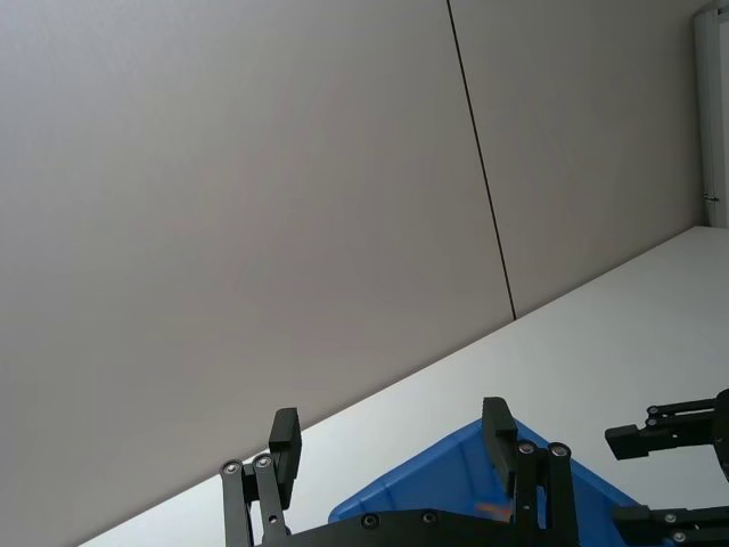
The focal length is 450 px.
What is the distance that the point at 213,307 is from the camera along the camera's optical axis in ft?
1.673

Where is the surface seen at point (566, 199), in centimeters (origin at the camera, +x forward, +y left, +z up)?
(68.4, -30.6, 10.2)

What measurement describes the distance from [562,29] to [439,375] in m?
0.512

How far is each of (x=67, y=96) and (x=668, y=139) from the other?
33.36 inches

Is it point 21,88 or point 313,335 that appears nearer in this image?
point 21,88

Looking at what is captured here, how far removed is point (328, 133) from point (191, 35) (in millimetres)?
174

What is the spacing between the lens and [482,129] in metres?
0.610

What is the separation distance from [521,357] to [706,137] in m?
0.519

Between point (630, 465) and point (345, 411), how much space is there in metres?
0.322

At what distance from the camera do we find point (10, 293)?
16.99 inches

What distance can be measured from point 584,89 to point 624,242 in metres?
0.261

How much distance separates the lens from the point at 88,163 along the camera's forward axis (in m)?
0.444

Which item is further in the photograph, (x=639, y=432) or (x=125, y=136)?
(x=125, y=136)

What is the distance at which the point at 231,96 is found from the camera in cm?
48.5

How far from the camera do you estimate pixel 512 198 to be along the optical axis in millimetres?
648

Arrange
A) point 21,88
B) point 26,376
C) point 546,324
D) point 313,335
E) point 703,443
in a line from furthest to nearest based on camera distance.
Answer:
point 546,324 → point 313,335 → point 26,376 → point 21,88 → point 703,443

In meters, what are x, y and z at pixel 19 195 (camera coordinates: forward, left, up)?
(0.425, 0.331, 0.068)

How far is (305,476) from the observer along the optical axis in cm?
48.5

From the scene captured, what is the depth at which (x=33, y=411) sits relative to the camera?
45.2 centimetres

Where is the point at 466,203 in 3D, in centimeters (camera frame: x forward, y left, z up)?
(62.1, -13.8, 8.7)

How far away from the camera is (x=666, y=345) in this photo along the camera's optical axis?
0.520 metres

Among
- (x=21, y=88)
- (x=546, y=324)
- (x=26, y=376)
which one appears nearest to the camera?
(x=21, y=88)

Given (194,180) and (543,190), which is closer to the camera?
(194,180)
